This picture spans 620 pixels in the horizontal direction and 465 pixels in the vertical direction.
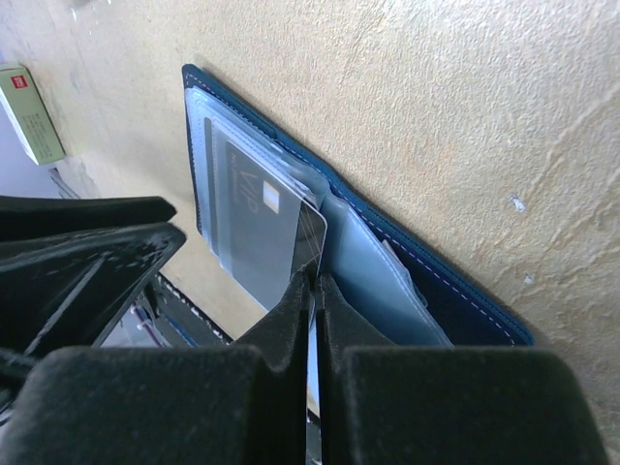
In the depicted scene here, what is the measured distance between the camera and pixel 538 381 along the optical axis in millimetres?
32

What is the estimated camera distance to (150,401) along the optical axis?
3.1 centimetres

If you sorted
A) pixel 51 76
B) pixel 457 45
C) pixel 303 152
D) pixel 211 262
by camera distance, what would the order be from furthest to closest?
pixel 51 76, pixel 211 262, pixel 303 152, pixel 457 45

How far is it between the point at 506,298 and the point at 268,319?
6.2 cm

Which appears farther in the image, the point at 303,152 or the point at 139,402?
the point at 303,152

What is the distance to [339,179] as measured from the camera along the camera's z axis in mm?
124

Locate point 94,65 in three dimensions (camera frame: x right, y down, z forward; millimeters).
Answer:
(-153, -118, 258)

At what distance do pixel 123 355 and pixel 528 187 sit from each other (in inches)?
3.25

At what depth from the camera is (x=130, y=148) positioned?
0.921 feet

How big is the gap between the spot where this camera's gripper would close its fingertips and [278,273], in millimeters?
22

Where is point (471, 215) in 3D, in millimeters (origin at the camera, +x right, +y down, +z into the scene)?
(39, -6, 96)

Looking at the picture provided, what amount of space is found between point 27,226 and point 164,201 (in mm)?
60

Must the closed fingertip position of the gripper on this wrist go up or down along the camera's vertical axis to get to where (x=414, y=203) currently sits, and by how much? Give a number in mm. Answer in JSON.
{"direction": "up", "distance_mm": 25}

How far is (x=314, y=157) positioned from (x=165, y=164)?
5.83 inches

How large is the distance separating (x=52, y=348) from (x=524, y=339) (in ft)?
0.618

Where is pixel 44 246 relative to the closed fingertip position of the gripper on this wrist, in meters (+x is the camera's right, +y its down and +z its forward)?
(-0.110, -0.012, 0.004)

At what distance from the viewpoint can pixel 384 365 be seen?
1.30 inches

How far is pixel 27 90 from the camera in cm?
43.8

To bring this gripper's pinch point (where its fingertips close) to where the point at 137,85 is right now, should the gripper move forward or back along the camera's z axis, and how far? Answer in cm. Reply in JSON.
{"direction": "forward", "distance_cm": 6.9}

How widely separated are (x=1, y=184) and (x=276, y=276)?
659mm

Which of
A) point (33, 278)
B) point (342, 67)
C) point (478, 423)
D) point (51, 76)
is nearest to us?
point (478, 423)

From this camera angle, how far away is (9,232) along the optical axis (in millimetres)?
169

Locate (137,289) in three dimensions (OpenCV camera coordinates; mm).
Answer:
(-88, 25, 185)

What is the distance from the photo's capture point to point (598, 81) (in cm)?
6.6

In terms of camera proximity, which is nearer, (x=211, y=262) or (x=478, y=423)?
(x=478, y=423)

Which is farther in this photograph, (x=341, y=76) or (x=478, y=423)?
(x=341, y=76)

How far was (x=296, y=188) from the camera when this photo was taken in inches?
4.98
